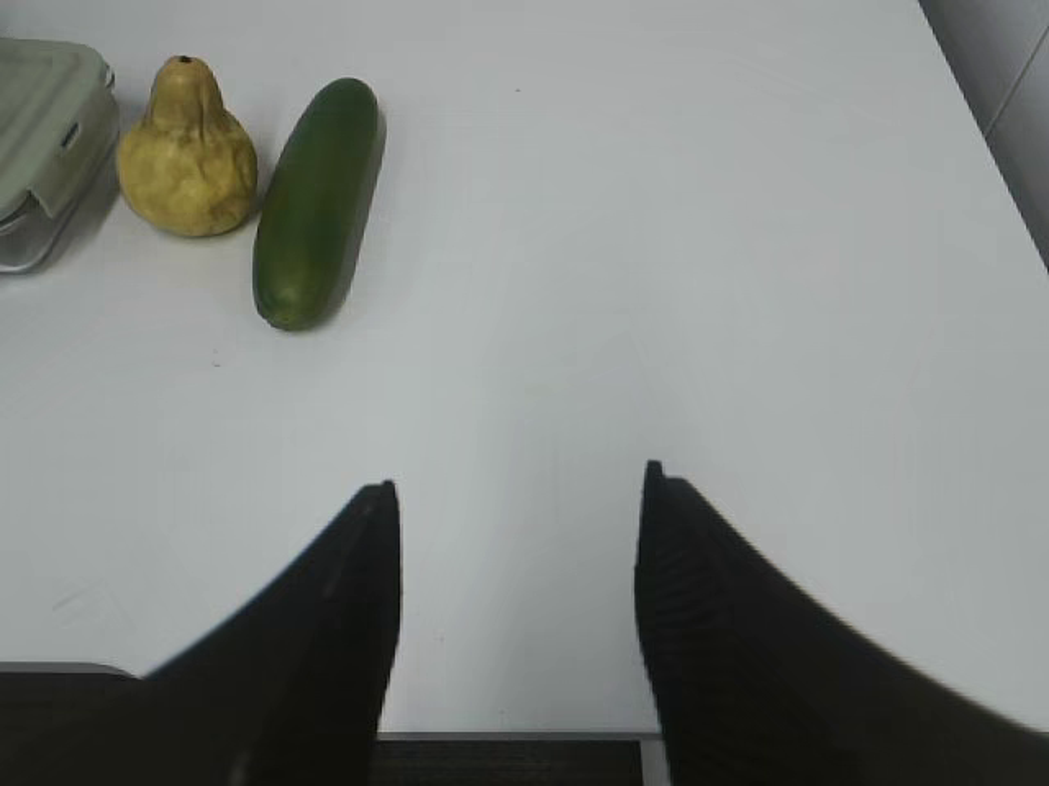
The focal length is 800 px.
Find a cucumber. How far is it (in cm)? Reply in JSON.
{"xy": [317, 198], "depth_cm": 41.3}
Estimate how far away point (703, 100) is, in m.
0.509
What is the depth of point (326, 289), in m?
0.397
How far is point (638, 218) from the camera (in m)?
0.452
